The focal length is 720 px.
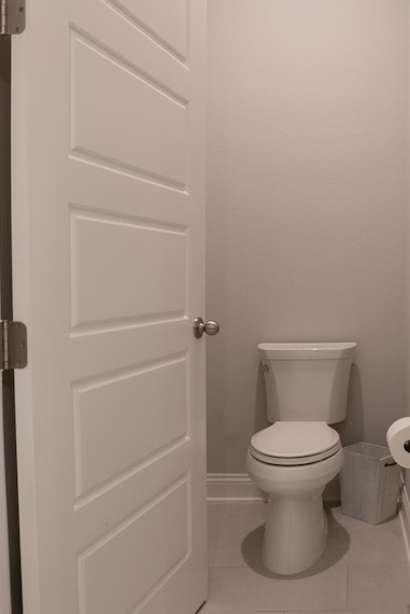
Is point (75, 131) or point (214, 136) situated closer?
point (75, 131)

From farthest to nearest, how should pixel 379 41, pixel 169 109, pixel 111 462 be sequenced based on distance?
pixel 379 41, pixel 169 109, pixel 111 462

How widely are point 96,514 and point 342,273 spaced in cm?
194

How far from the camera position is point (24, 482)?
4.66 feet

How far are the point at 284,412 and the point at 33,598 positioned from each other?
5.92 ft

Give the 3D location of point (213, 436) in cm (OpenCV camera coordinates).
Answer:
(4, 60, 335)

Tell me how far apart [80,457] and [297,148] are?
6.82ft

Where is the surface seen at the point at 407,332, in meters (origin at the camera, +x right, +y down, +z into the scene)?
(0.87, 0.11, 3.13)

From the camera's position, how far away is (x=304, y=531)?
8.58 feet

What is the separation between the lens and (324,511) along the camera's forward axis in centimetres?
318

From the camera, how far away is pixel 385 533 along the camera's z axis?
9.68 ft

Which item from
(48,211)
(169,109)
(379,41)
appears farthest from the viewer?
(379,41)

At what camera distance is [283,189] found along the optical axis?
326cm

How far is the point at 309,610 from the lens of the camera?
7.65 ft

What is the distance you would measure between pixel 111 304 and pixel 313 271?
1736 mm

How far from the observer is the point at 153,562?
1.95 m

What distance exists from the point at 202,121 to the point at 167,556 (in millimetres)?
1314

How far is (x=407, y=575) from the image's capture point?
2.54 m

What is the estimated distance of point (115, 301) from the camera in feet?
5.66

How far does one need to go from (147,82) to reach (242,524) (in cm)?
196

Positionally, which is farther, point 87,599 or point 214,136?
point 214,136

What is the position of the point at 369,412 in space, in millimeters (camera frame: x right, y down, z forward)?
(747, 476, 3297)

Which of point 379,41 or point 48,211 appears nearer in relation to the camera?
point 48,211
